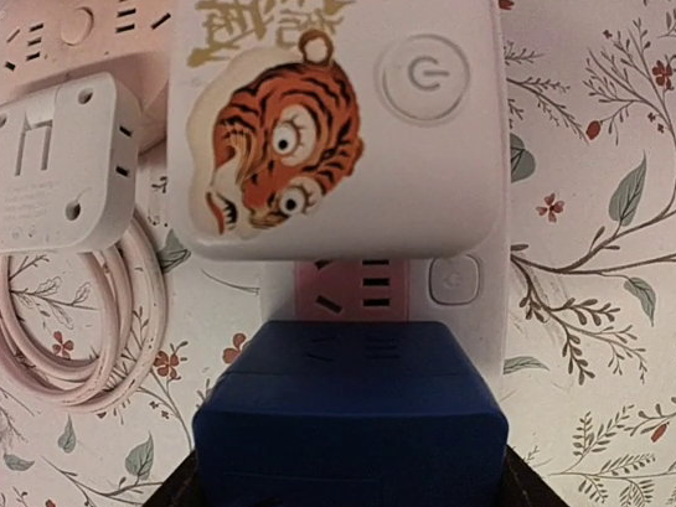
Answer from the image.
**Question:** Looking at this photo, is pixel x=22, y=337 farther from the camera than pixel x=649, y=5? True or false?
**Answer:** True.

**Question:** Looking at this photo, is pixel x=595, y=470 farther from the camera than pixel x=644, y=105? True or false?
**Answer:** True.

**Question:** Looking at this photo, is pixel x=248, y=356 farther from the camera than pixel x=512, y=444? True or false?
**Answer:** False.

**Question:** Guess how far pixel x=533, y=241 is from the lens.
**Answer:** 5.9 inches.

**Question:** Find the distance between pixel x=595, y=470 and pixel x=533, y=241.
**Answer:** About 4.8 inches apart.

